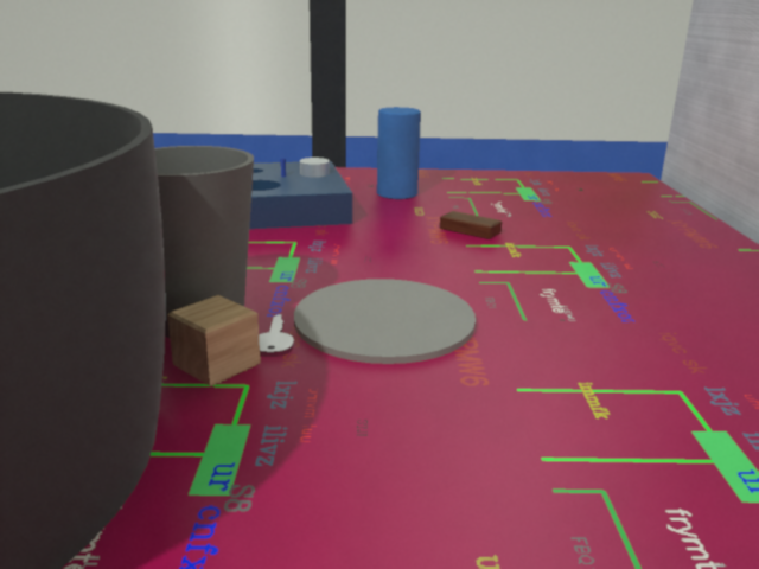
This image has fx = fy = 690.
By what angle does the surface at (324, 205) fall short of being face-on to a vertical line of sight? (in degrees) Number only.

90

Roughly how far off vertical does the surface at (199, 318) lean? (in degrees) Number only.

89

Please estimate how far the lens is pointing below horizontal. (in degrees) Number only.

23

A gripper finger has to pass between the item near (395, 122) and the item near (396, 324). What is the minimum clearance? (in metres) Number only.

0.200

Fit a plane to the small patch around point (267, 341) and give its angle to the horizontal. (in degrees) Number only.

2

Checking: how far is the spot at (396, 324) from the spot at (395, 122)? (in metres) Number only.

0.272

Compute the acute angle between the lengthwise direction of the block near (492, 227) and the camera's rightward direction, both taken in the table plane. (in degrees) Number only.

35

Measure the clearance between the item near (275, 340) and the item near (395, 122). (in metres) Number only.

0.261

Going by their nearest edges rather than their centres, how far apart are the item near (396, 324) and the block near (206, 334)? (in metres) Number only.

0.031

